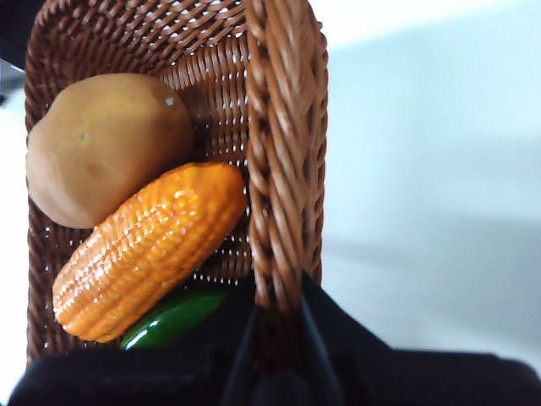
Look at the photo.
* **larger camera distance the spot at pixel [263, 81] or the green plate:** No green plate in this image.
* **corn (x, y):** [148, 249]
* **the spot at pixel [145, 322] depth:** 0.162 metres.
